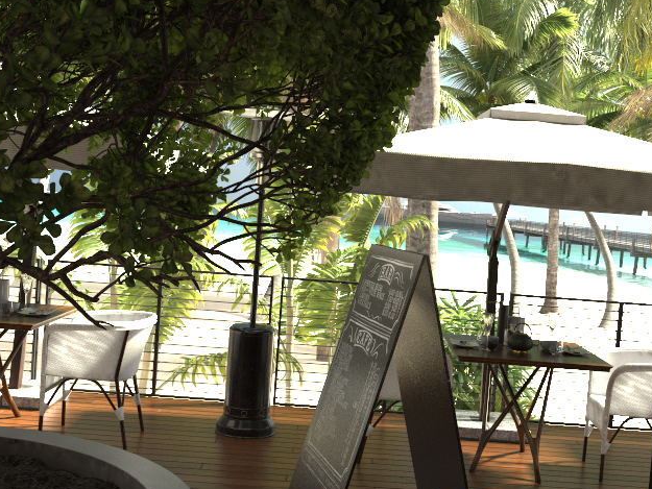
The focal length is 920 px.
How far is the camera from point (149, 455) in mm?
5565

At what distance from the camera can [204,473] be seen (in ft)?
17.3

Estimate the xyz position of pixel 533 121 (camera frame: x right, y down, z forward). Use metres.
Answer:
(1.25, -0.74, 5.53)

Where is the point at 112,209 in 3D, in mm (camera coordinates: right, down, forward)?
(-282, -47, 1241)

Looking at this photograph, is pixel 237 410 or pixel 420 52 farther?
pixel 237 410

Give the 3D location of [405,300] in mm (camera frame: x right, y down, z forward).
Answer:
(346, 245, 4009)

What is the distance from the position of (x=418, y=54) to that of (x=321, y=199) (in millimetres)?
329

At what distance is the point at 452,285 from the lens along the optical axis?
4902 cm

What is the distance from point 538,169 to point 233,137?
319 cm

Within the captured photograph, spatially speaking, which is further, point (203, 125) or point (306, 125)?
point (203, 125)

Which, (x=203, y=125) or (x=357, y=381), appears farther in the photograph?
(x=357, y=381)

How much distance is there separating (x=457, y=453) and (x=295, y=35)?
125 inches

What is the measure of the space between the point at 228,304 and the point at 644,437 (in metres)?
24.3

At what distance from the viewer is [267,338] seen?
20.1 ft

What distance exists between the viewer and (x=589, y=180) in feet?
15.3

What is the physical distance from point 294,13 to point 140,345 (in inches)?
187

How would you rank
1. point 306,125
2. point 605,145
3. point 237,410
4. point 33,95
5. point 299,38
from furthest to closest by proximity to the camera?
point 237,410 → point 605,145 → point 33,95 → point 306,125 → point 299,38

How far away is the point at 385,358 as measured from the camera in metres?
4.01

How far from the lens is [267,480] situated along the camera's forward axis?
523 centimetres

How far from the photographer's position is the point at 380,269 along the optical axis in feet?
14.6

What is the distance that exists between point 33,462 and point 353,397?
1.87 m

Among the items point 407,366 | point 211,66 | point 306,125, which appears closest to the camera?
point 306,125

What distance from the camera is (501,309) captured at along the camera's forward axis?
599 centimetres
